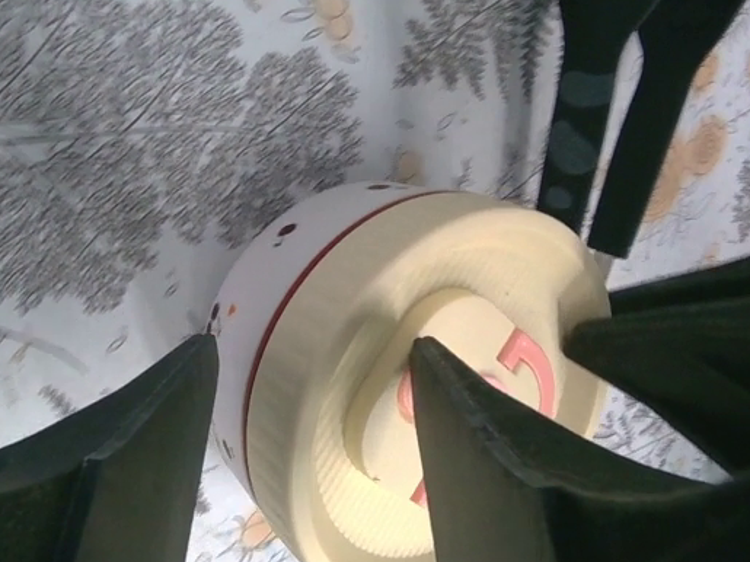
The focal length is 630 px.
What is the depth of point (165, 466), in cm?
10.1
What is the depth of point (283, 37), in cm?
18.1
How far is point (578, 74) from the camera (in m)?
0.222
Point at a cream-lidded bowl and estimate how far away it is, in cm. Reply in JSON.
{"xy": [391, 264], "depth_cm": 14.0}
